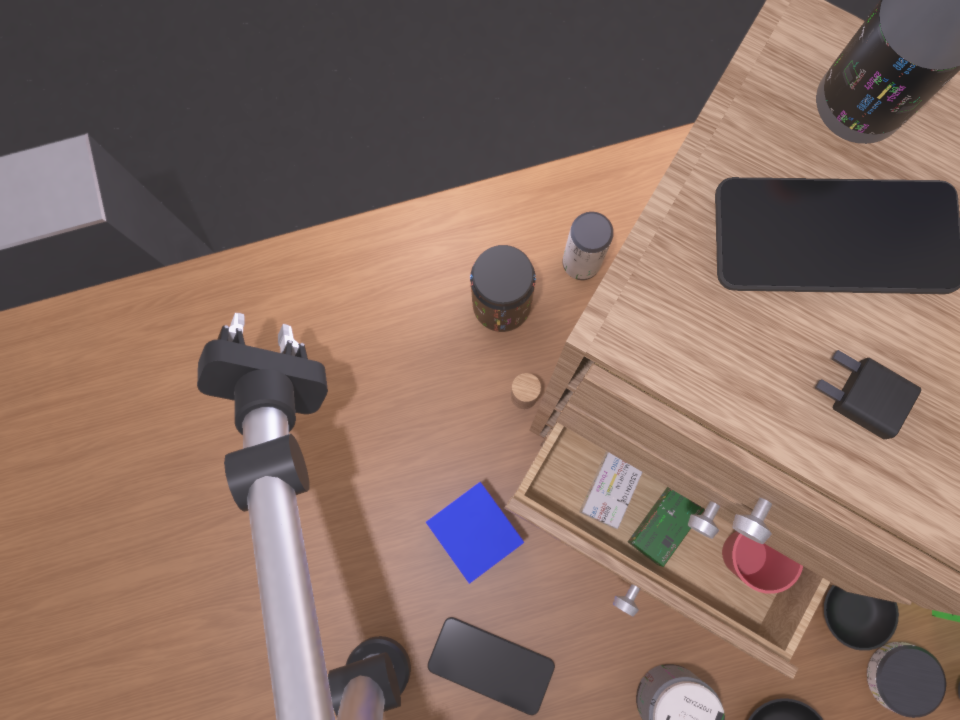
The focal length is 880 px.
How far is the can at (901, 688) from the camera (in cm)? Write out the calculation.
Real size ≈ 8.4 cm
Endpoints: (891, 710), (922, 648)
Size in the image = √((922 - 891)² + (710 - 648)²) = 69 px
Depth = focal length × real size / size in the image = 880 × 8.4 / 69 = 107.1 cm
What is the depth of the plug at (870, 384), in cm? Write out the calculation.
Real size ≈ 3.9 cm
Endpoints: (850, 419), (882, 365)
Size in the image = √((882 - 850)² + (419 - 365)²) = 63 px
Depth = focal length × real size / size in the image = 880 × 3.9 / 63 = 54.5 cm
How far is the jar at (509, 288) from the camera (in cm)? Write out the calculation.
Real size ≈ 7.5 cm
Endpoints: (471, 288), (534, 288)
Size in the image = 534 - 471 = 63 px
Depth = focal length × real size / size in the image = 880 × 7.5 / 63 = 104.8 cm
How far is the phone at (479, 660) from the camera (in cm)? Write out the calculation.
Real size ≈ 15.0 cm
Endpoints: (436, 642), (546, 689)
Size in the image = √((546 - 436)² + (689 - 642)²) = 120 px
Depth = focal length × real size / size in the image = 880 × 15.0 / 120 = 110.0 cm
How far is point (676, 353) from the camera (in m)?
0.567
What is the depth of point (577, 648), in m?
1.112
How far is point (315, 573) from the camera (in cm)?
113.3
